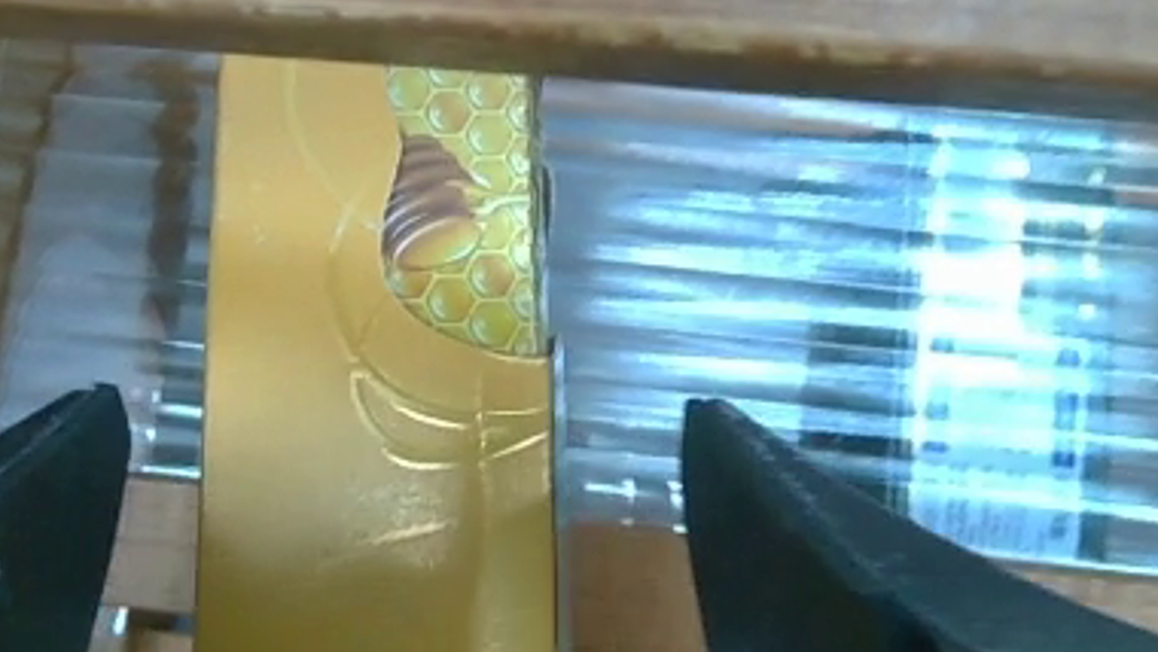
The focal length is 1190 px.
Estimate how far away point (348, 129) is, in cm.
13.8
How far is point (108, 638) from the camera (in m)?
0.291
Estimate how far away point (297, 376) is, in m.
0.132
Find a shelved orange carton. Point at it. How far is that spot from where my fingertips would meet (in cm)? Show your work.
Where the fingertips would meet: pixel (398, 422), depth ≈ 14.8 cm
Shelved orange carton: pixel (376, 610), depth ≈ 12.6 cm
Forward = object depth - fingertip depth = 12.6 - 14.8 = -2.2 cm
Right of the fingertips ≈ -0.1 cm
Down from the fingertips ≈ 1.7 cm
Distance = √(forward² + right² + down²) = √((-2.2)² + (-0.1)² + 1.7²) = 2.8 cm
